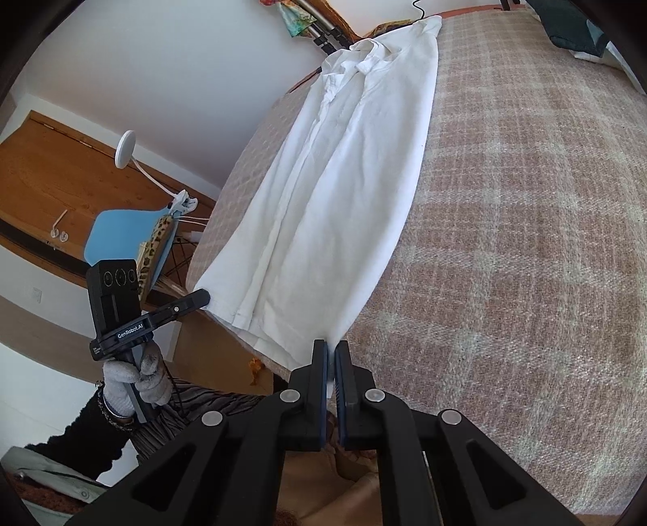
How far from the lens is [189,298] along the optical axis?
234mm

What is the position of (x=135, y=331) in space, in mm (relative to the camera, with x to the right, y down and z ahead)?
(-187, 50, 188)

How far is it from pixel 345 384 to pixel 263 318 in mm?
126

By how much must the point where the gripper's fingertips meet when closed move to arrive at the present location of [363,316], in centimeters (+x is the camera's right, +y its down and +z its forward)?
(2.0, -1.6, 1.0)

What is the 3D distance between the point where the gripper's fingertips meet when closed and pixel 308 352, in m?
0.026

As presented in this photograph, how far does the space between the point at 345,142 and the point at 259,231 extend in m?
0.129

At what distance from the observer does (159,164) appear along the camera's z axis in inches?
50.47

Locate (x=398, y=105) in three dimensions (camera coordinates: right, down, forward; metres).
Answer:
(0.066, -0.159, 0.178)

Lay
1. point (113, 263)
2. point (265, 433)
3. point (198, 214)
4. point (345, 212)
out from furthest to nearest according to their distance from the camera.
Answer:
point (198, 214)
point (113, 263)
point (345, 212)
point (265, 433)

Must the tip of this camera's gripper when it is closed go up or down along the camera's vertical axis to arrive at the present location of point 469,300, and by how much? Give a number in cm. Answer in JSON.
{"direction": "up", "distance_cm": 2.7}

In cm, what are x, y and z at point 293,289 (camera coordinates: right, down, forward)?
(-2.4, 0.6, 18.2)

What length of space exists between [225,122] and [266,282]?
98.3 centimetres

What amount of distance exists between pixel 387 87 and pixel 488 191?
18.5 cm

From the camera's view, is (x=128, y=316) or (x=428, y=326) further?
(x=128, y=316)

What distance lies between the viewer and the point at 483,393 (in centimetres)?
8.3

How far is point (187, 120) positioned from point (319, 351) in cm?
125.5

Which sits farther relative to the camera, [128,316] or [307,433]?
[128,316]

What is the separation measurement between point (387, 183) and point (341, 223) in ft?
0.140

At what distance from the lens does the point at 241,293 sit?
240 millimetres

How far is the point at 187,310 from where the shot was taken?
0.233 metres

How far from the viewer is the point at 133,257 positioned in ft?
2.614

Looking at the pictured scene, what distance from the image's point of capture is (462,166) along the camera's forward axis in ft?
0.404

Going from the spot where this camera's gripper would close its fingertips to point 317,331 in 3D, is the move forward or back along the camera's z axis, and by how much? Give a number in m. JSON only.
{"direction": "forward", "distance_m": 0.022}

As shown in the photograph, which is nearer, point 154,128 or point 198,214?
point 154,128

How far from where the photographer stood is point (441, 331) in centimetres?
10.6

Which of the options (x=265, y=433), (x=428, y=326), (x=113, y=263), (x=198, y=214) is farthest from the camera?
(x=198, y=214)

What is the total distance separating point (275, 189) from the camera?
0.271 m
